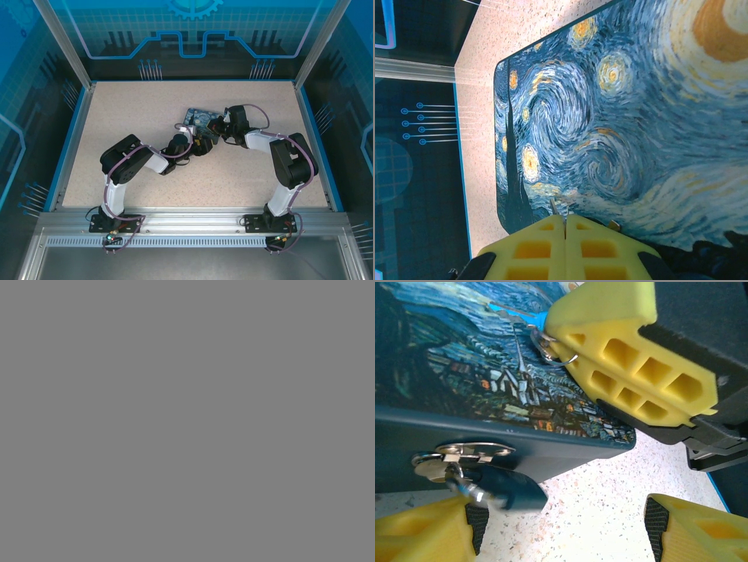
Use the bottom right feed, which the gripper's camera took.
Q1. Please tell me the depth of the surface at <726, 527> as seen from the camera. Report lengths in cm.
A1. The surface at <726, 527> has a depth from the camera of 6.7 centimeters.

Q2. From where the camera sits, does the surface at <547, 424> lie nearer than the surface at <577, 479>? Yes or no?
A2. Yes.

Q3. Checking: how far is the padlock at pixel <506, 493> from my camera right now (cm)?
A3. In camera coordinates, the padlock at pixel <506, 493> has a depth of 7.5 centimeters.

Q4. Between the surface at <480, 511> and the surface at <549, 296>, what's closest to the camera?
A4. Of the surface at <549, 296> and the surface at <480, 511>, the one nearer the lens is the surface at <480, 511>.

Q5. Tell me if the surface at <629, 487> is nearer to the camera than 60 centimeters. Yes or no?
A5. Yes.

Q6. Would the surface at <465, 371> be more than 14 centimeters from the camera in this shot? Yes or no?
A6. No.

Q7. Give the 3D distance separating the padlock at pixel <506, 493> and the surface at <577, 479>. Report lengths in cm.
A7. The surface at <577, 479> lies at a distance from the padlock at pixel <506, 493> of about 11.9 centimeters.

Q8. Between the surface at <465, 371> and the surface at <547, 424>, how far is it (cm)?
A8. distance from the surface at <547, 424> to the surface at <465, 371> is roughly 3.0 centimeters

